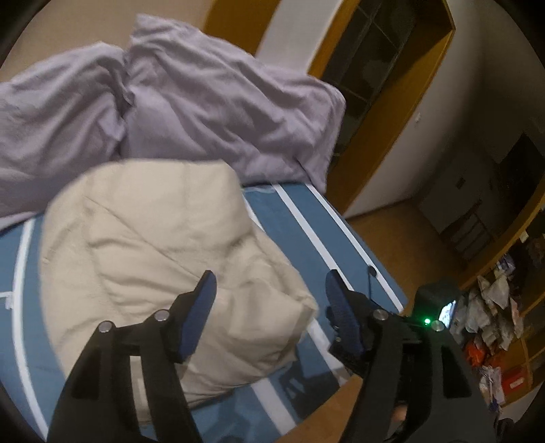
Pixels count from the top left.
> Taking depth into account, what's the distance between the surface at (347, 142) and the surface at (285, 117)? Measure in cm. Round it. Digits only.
121
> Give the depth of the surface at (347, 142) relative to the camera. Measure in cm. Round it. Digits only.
148
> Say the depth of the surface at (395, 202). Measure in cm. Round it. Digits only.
305
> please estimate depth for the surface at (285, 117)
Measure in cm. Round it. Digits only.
47
